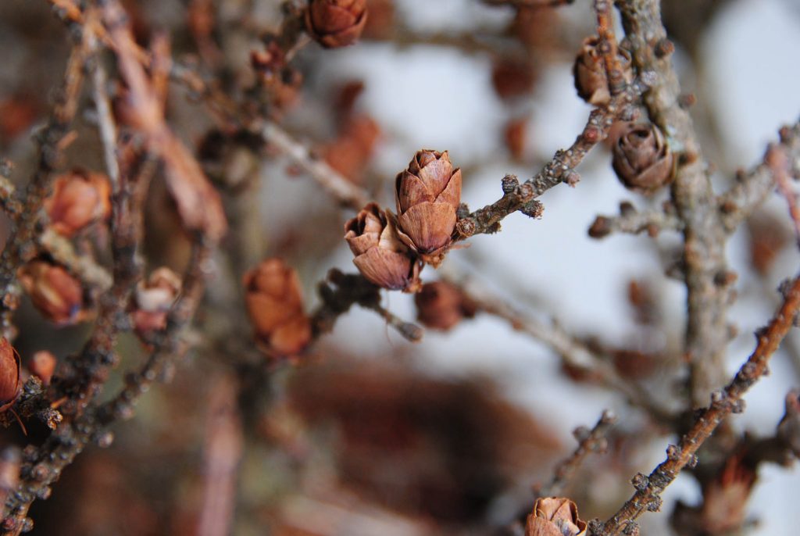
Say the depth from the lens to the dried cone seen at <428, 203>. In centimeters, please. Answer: 14.2 cm
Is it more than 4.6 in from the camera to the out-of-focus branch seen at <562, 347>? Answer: Yes
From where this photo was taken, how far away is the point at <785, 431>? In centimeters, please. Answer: 17.2 cm
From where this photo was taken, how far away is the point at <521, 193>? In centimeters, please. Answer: 13.8 cm
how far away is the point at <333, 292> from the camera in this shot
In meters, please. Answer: 0.174 m
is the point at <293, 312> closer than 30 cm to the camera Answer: Yes
